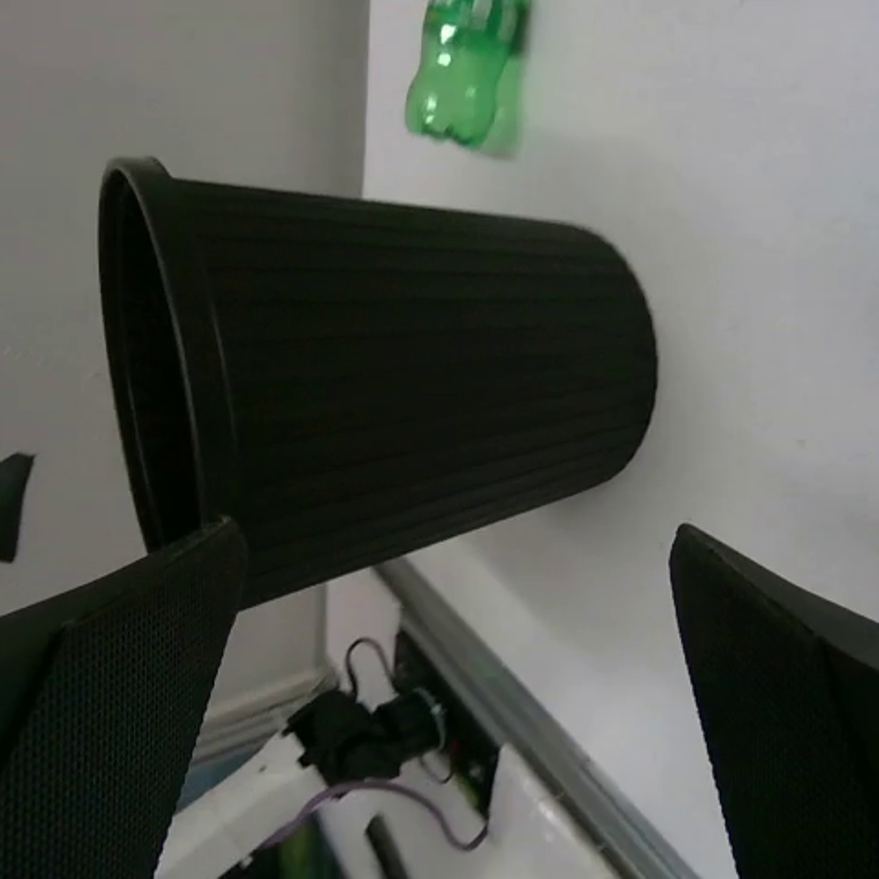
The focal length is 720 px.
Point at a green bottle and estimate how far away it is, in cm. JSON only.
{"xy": [464, 90], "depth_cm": 47.6}
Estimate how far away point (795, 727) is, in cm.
8.8
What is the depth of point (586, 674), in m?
0.538
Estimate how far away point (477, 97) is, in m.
0.478
